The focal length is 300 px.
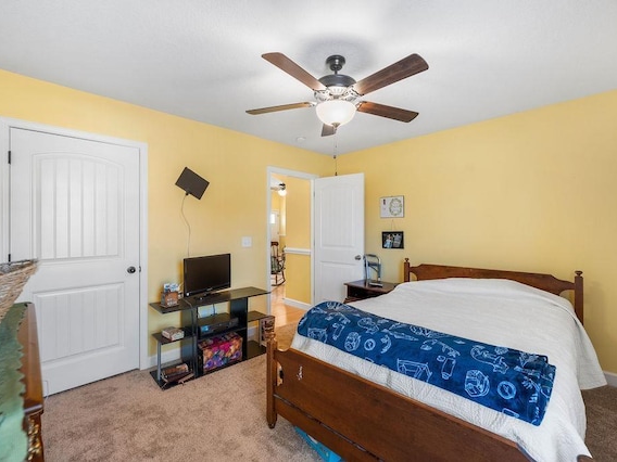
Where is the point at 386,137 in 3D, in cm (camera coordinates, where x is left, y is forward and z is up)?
(-99, 377, 118)

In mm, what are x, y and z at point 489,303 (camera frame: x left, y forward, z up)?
(-1485, 2407, -592)

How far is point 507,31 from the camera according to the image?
1737 millimetres

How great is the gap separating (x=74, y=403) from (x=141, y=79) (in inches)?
101

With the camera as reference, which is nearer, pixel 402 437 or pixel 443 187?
pixel 402 437

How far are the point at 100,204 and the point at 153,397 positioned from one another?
1708mm

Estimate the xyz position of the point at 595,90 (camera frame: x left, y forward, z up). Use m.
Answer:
(-2.42, 2.43, 1.18)

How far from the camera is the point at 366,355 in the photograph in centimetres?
158

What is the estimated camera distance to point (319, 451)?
176 centimetres

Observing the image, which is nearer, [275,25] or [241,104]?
[275,25]

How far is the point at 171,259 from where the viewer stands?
316cm

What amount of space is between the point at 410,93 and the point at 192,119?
7.27ft

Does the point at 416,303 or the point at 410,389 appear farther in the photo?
the point at 416,303

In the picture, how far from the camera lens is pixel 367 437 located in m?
1.45

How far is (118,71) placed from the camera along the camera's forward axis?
232 cm

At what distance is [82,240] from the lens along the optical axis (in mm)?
2709

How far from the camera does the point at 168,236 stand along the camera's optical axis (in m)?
3.14

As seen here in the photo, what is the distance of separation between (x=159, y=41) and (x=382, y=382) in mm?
2384

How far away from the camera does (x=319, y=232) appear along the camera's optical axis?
4.43 meters

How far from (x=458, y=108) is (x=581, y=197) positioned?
4.43ft

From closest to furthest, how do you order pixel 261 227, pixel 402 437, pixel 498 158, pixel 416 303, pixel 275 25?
1. pixel 402 437
2. pixel 275 25
3. pixel 416 303
4. pixel 498 158
5. pixel 261 227

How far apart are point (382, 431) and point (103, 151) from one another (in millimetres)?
3044

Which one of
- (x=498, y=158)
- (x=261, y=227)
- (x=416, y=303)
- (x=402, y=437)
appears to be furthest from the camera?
(x=261, y=227)
